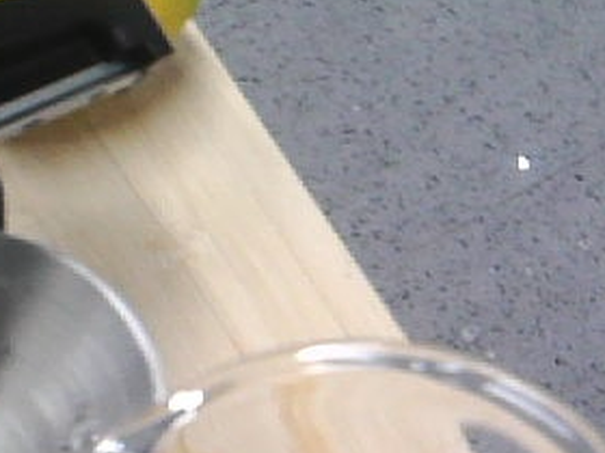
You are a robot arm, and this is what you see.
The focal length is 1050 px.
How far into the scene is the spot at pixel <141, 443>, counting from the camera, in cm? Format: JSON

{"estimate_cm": 10.3}

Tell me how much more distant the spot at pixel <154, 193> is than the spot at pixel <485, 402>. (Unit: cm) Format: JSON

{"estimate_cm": 19.4}

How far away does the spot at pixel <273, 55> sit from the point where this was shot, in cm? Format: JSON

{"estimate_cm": 35.4}

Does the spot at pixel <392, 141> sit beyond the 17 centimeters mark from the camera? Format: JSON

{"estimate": true}

